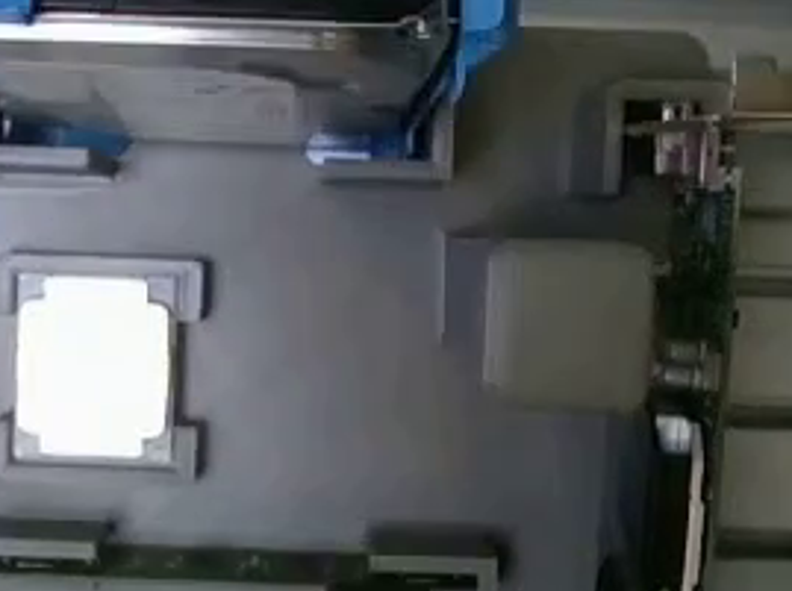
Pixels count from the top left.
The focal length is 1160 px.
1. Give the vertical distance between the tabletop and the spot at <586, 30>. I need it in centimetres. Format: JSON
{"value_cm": 0.0}
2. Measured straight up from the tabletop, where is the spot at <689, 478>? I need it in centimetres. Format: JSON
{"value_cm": 7.4}
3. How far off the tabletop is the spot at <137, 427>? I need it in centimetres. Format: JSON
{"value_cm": 1.7}
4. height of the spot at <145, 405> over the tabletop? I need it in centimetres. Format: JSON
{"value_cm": 1.7}
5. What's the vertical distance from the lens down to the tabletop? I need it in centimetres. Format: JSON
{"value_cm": 34.0}
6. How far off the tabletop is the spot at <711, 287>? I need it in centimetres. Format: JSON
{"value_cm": 7.4}
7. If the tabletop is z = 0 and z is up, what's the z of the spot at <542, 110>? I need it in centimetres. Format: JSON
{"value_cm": 0.0}
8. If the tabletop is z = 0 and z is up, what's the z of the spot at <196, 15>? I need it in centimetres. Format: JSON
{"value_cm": 15.2}
